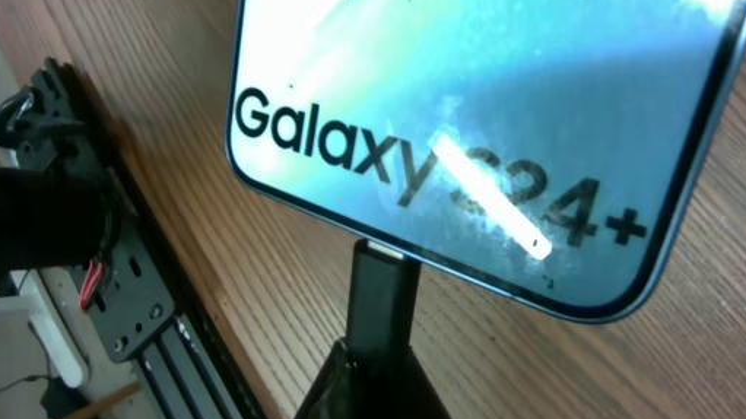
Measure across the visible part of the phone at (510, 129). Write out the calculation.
Real span ≈ 7.5 cm
Endpoints: (228, 129), (713, 129)
Apparent span = 713 − 228 = 485 px
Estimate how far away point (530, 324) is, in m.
0.252
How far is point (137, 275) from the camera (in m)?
0.324
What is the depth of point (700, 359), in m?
0.223
